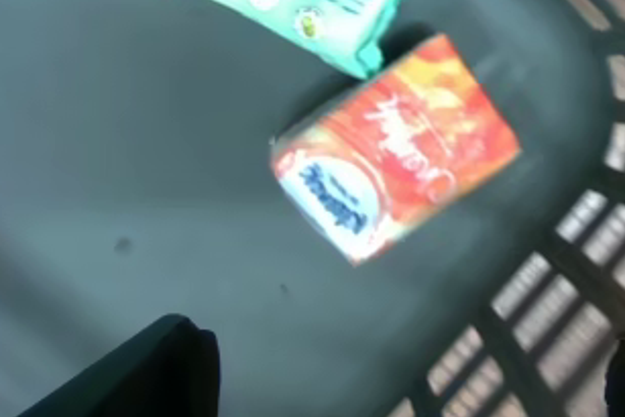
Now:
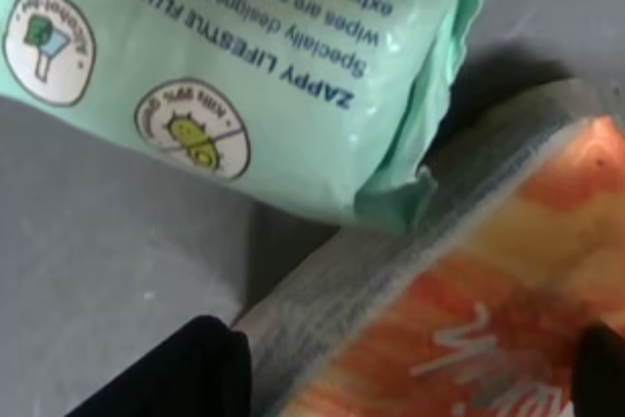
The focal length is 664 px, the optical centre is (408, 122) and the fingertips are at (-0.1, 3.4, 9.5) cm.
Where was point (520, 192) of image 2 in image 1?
[415, 54]
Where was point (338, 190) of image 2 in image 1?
[351, 44]
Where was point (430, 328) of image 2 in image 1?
[375, 100]
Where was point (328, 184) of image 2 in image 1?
[348, 42]
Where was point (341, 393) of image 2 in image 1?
[339, 120]
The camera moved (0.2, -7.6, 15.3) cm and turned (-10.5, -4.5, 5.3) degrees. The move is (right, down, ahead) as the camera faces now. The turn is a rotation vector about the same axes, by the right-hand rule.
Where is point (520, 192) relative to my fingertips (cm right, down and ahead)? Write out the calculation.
Same point in image 1: (415, 54)
Lens distortion: small
With the camera's turn undone = (415, 54) rotated by (10.5, 4.5, -5.3) degrees = (456, -76)
Parallax in y = -76 − 192 = -268 px
Pixels from centre = -76 − 122 = -198 px
Depth = (focal length × move down − pixels from centre × move ahead) ÷ parallax = (664 × (-7.6) − (-198) × 15.3) ÷ (-268) = (-5046.4 − (-3029.4)) ÷ (-268) = -2017 ÷ (-268) = 7.5 cm
Right of the camera = (x − centre x) × depth ÷ focal length = (520 − 408) × 7.5 ÷ 664 = 1.3 cm
Down from the camera = (y − centre y) × depth ÷ focal length = (192 − 122) × 7.5 ÷ 664 = 0.8 cm
From the fingertips = (right, down, depth) − fingertips = (1.3, 0.8, 7.5) − (-0.1, 3.4, 9.5) = (1.4, -2.6, -2.0) cm
Between the fingers? no
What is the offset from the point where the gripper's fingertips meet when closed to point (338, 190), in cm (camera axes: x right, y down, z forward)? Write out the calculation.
Same point in image 1: (351, 44)
Lens distortion: small
With the camera's turn undone = (351, 44) rotated by (10.5, 4.5, -5.3) degrees = (389, -79)
Parallax in y = -79 − 190 = -269 px
Pixels from centre = -79 − 122 = -201 px
Depth = (focal length × move down − pixels from centre × move ahead) ÷ parallax = (664 × (-7.6) − (-201) × 15.3) ÷ (-269) = (-5046.4 − (-3075.3)) ÷ (-269) = -1971.1 ÷ (-269) = 7.3 cm
Right of the camera = (x − centre x) × depth ÷ focal length = (338 − 408) × 7.3 ÷ 664 = -0.8 cm
Down from the camera = (y − centre y) × depth ÷ focal length = (190 − 122) × 7.3 ÷ 664 = 0.7 cm
From the fingertips = (right, down, depth) − fingertips = (-0.8, 0.7, 7.3) − (-0.1, 3.4, 9.5) = (-0.7, -2.7, -2.2) cm
Between the fingers? no
